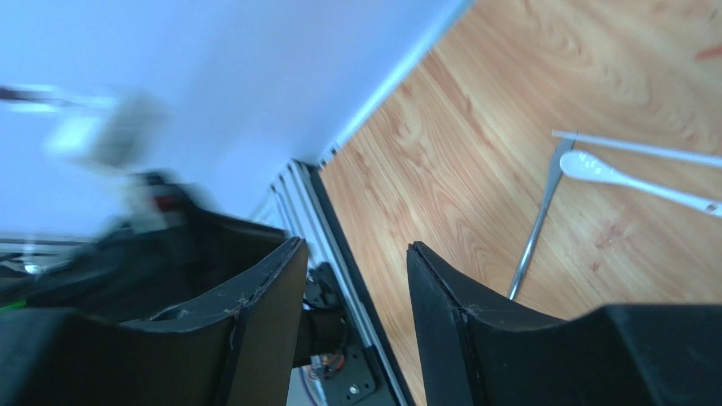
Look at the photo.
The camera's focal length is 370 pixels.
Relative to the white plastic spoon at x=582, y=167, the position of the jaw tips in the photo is lower.
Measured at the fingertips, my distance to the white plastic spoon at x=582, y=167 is 296 mm.
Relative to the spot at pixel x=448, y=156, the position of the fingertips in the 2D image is lower.
